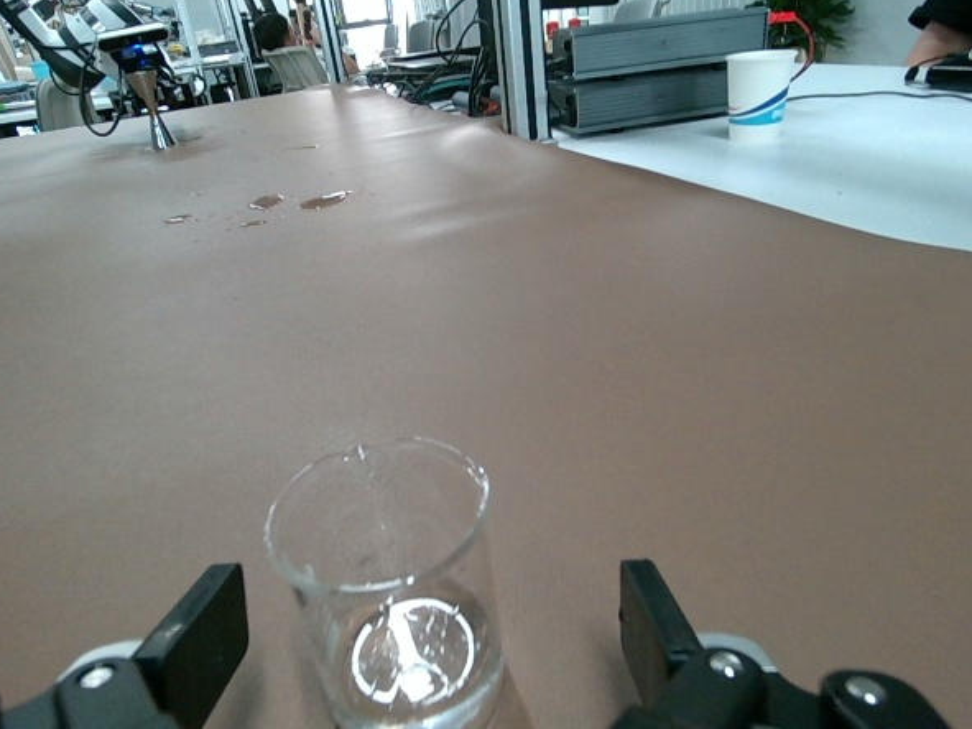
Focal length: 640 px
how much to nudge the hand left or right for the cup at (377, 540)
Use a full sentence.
The TCP must translate sideways to align with the cup at (377, 540), by 2.0 centimeters to the left.
